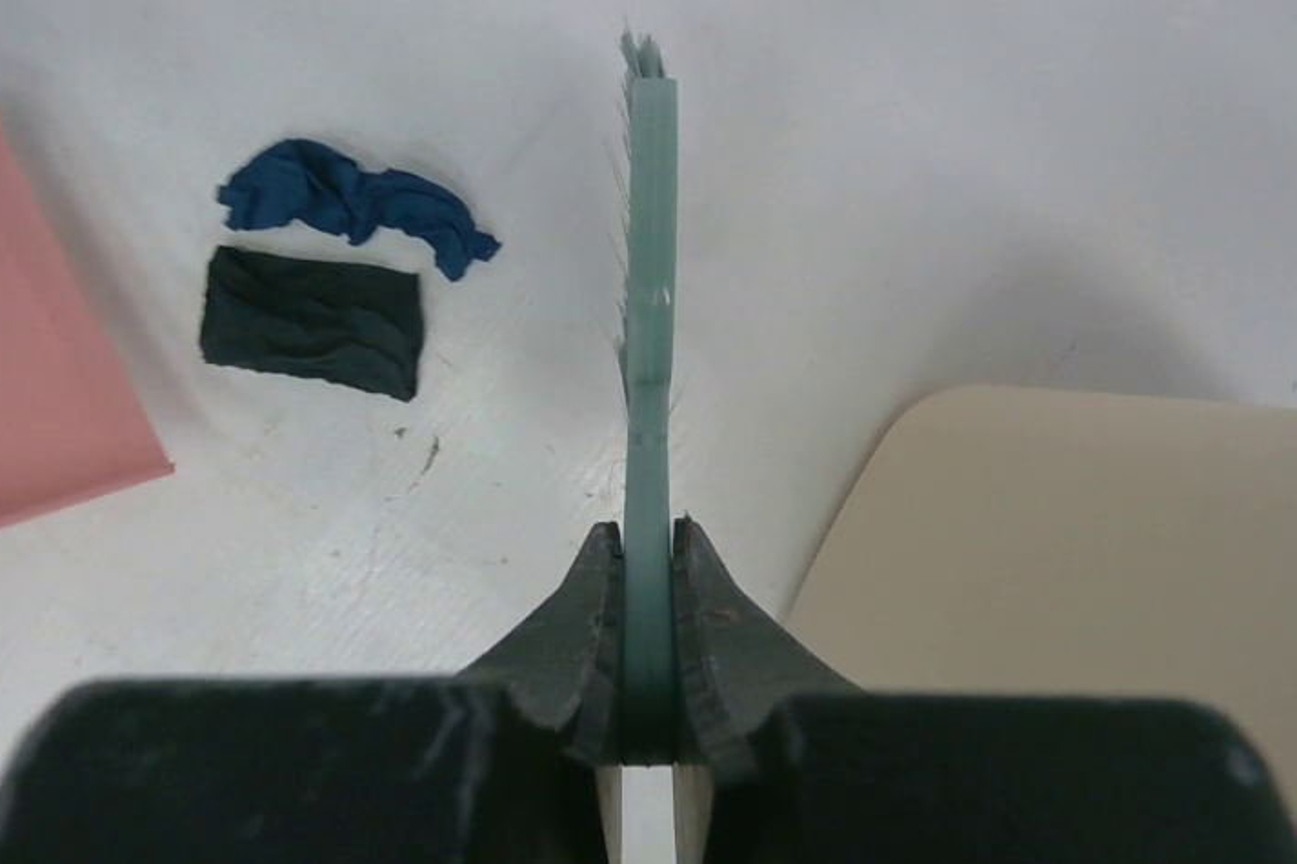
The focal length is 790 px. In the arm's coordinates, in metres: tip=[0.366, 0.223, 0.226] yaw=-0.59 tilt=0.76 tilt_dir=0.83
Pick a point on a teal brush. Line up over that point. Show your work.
Teal brush: at (650, 273)
Spot straight below the gripper: (591, 426)
Error right in the picture ≈ -0.001 m
Error up in the picture ≈ 0.047 m
Picture right, in the arm's axes = (cos(yaw), sin(yaw)) = (cos(-0.59), sin(-0.59)) = (0.831, -0.556)
Picture up, in the arm's axes = (-sin(yaw), cos(yaw)) = (0.556, 0.831)
Move = error right · picture right + error up · picture up = -0.001 · (0.831, -0.556) + 0.047 · (0.556, 0.831) = (0.025, 0.040) m
Goal = tip + move = (0.366, 0.223) + (0.025, 0.040) = (0.391, 0.263) m
Distance to move = √(0.025² + 0.040²) = 0.047 m
Lined up before the move (within 0.02 m)? 0.047 ≥ 0.02, so no
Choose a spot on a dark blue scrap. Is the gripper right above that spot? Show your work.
Dark blue scrap: at (359, 193)
Spot straight below the gripper: (591, 426)
Error right in the picture ≈ -0.091 m
Error up in the picture ≈ 0.096 m
Picture right, in the arm's axes = (cos(yaw), sin(yaw)) = (cos(-0.59), sin(-0.59)) = (0.831, -0.556)
Picture up, in the arm's axes = (-sin(yaw), cos(yaw)) = (0.556, 0.831)
Move = error right · picture right + error up · picture up = -0.091 · (0.831, -0.556) + 0.096 · (0.556, 0.831) = (-0.022, 0.130) m
Goal = tip + move = (0.366, 0.223) + (-0.022, 0.130) = (0.344, 0.353) m
Distance to move = √((-0.022)² + 0.130²) = 0.132 m
Lined up (within 0.02 m)? 0.132 ≥ 0.02, so no
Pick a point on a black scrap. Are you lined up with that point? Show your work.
Black scrap: at (313, 322)
Spot straight below the gripper: (591, 426)
Error right in the picture ≈ -0.112 m
Error up in the picture ≈ 0.045 m
Picture right, in the arm's axes = (cos(yaw), sin(yaw)) = (cos(-0.59), sin(-0.59)) = (0.831, -0.556)
Picture up, in the arm's axes = (-sin(yaw), cos(yaw)) = (0.556, 0.831)
Move = error right · picture right + error up · picture up = -0.112 · (0.831, -0.556) + 0.045 · (0.556, 0.831) = (-0.068, 0.100) m
Goal = tip + move = (0.366, 0.223) + (-0.068, 0.100) = (0.298, 0.323) m
Distance to move = √((-0.068)² + 0.100²) = 0.121 m
Lined up (within 0.02 m)? 0.121 ≥ 0.02, so no
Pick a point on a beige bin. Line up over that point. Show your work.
Beige bin: at (1159, 602)
Spot straight below the gripper: (591, 426)
Error right in the picture ≈ 0.141 m
Error up in the picture ≈ -0.033 m
Picture right, in the arm's axes = (cos(yaw), sin(yaw)) = (cos(-0.59), sin(-0.59)) = (0.831, -0.556)
Picture up, in the arm's axes = (-sin(yaw), cos(yaw)) = (0.556, 0.831)
Move = error right · picture right + error up · picture up = 0.141 · (0.831, -0.556) + (-0.033) · (0.556, 0.831) = (0.099, -0.106) m
Goal = tip + move = (0.366, 0.223) + (0.099, -0.106) = (0.465, 0.117) m
Distance to move = √(0.099² + (-0.106)²) = 0.145 m
Lined up before the move (within 0.02 m)? 0.145 ≥ 0.02, so no
